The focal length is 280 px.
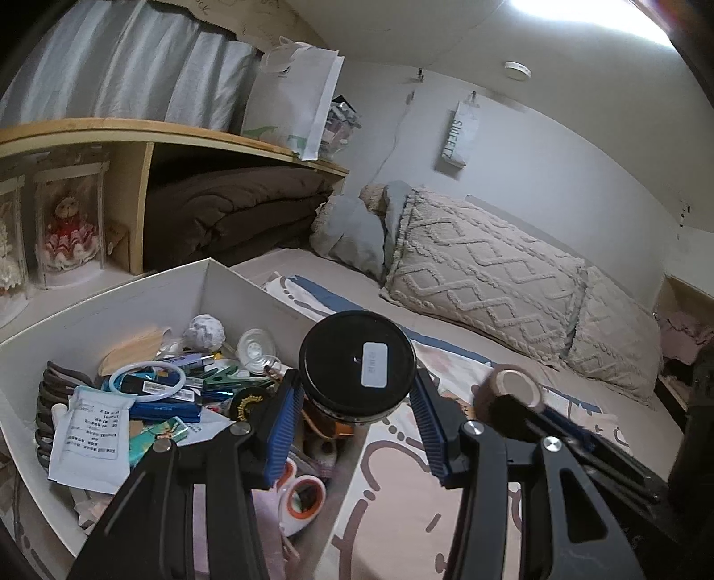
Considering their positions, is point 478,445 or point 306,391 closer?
point 478,445

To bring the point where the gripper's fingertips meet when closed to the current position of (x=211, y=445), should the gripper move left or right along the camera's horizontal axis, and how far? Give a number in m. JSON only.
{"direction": "left", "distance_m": 0.043}

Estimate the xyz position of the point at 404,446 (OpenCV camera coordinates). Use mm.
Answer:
(68, 186, 326)

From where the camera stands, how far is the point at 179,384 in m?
0.202

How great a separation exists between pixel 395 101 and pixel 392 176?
38.8cm

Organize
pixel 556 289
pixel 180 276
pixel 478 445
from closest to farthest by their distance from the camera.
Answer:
pixel 478 445 < pixel 180 276 < pixel 556 289

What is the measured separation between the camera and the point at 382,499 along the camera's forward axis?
244 millimetres

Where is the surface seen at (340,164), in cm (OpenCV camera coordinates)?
(-6.6, -69.1, 121.5)

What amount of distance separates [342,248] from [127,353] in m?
0.724

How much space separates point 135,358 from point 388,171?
1.228 meters

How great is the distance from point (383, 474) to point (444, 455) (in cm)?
25.8

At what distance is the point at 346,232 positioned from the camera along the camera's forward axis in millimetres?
837

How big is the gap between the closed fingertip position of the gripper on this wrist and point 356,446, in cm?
10.4

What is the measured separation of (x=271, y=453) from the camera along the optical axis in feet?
0.235

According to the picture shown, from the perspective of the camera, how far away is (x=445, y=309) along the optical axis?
769 mm

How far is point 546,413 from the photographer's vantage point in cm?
13.0

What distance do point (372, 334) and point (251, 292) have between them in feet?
0.776

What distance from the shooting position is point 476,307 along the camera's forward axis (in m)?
0.754

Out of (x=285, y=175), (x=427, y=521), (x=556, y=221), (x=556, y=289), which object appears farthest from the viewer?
(x=556, y=221)

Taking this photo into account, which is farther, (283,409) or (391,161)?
(391,161)

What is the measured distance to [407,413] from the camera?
387 millimetres

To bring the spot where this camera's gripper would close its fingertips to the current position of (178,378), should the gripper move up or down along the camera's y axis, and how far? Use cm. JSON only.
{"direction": "down", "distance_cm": 3.4}

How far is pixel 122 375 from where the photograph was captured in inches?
7.43

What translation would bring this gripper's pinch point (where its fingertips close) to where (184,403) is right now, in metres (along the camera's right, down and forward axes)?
(-0.147, 0.049, 0.065)

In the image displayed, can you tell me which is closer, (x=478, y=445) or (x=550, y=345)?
(x=478, y=445)

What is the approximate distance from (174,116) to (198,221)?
0.486 m

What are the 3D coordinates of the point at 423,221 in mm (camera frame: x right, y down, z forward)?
(204, -248, 761)
